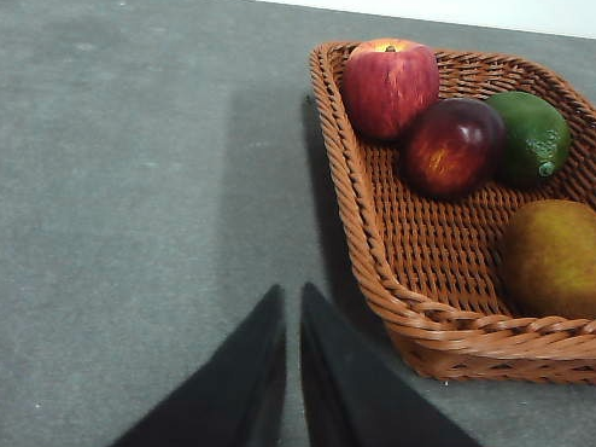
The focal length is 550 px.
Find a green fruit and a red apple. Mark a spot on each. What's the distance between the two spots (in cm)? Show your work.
Green fruit: pixel (538, 140), depth ≈ 34.6 cm
Red apple: pixel (390, 83), depth ≈ 36.3 cm
Gap across the image ≈ 9.8 cm
Depth gap = 36.3 - 34.6 = 1.7 cm
Distance = sqrt(gap across the image^2 + depth gap^2) = sqrt(9.8^2 + 1.7^2) = 9.9 cm
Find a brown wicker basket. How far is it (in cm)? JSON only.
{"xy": [425, 255], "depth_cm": 30.5}
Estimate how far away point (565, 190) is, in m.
0.360
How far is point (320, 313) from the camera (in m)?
0.105
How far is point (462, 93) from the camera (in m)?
0.444
